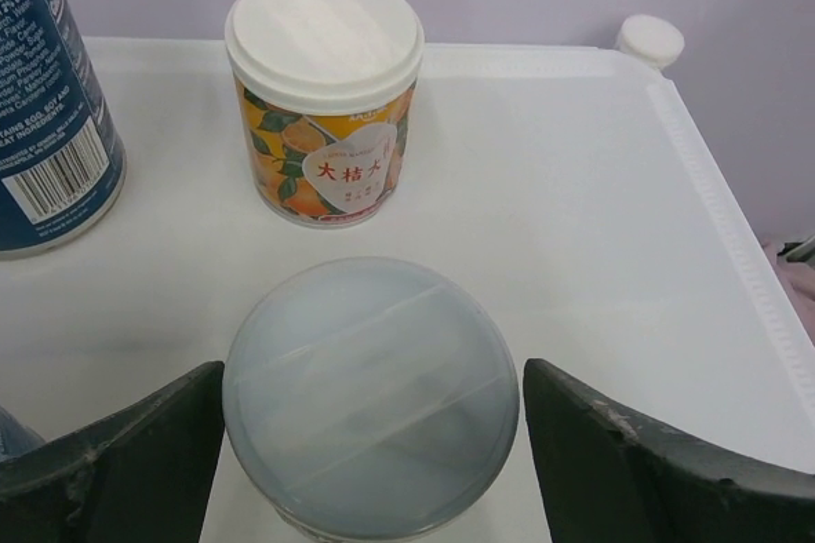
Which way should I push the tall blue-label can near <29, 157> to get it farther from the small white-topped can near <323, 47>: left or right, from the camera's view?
left
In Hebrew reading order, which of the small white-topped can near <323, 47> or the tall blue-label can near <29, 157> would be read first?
the small white-topped can
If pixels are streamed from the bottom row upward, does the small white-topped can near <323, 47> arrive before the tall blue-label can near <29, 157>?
no
